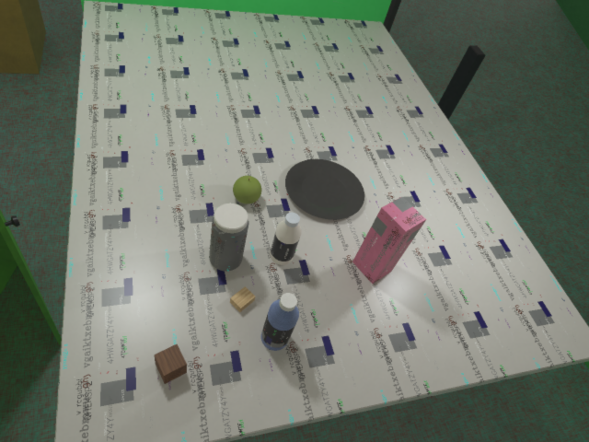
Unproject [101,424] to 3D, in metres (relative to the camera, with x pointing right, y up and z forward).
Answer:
(-0.324, -0.341, 0.740)

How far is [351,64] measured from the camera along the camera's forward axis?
1.622 m

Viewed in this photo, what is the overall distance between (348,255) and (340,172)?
0.272 meters

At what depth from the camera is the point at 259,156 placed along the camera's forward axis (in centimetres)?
122.3

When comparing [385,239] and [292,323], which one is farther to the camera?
[385,239]

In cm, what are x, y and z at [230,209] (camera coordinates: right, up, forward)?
(-12.8, 2.3, 88.5)

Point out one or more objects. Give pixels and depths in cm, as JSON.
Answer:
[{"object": "block", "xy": [242, 299], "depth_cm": 91.5}, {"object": "jar", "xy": [228, 237], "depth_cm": 86.9}, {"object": "cube", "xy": [170, 364], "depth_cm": 78.1}, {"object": "bottle", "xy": [280, 322], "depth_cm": 79.4}]

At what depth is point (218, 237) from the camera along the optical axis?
0.879 m

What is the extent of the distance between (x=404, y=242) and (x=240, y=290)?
0.359 meters

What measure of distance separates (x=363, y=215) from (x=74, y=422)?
30.58 inches

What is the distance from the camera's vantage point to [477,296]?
1.064 metres

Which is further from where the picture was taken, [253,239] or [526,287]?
[526,287]

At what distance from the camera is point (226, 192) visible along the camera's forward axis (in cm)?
111.5

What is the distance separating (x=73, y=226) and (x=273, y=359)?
1.719 feet

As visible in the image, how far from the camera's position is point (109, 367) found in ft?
2.619

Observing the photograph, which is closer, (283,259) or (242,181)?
(283,259)

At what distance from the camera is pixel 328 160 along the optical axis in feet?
4.084

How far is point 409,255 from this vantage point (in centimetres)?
110.4
